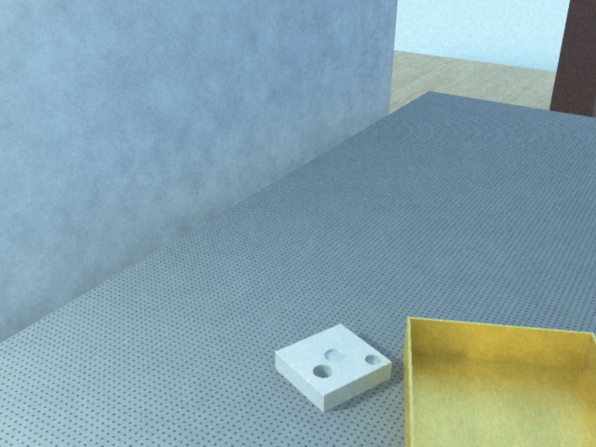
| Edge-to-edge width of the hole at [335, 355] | 2.6 cm |
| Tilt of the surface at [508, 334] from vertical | 0° |
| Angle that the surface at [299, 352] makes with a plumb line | 90° |
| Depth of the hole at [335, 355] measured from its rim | 0.4 cm |
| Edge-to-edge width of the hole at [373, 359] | 2.0 cm |
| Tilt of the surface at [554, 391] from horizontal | 0° |
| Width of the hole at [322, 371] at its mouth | 2.4 cm |
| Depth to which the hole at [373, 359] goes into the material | 0.8 cm |
